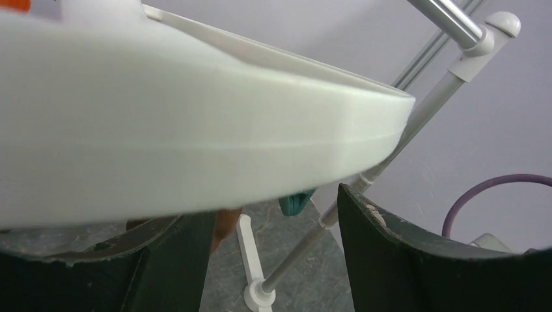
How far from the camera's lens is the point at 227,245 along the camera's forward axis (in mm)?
616

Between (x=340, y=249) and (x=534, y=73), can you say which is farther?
(x=340, y=249)

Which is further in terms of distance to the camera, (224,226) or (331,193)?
(331,193)

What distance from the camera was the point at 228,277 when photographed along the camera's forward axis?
1.843ft

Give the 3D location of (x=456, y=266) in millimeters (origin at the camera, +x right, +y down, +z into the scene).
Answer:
(31, 19, 49)

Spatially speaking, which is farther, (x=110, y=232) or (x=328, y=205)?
(x=328, y=205)

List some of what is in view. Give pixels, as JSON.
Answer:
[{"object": "teal clip", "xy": [296, 203]}]

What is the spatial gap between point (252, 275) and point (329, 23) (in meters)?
0.532

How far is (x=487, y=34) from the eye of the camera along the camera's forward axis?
246 millimetres

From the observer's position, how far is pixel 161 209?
0.214 feet

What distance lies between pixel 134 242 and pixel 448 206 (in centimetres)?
72.2

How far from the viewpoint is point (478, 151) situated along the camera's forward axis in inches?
24.40

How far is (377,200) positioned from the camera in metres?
0.786

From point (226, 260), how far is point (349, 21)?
55.7cm

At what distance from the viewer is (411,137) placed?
0.328 meters

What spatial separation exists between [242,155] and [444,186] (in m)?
0.717

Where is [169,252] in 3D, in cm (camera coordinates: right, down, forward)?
(-3.3, 2.9, 8.4)

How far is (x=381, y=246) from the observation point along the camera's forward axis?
85mm
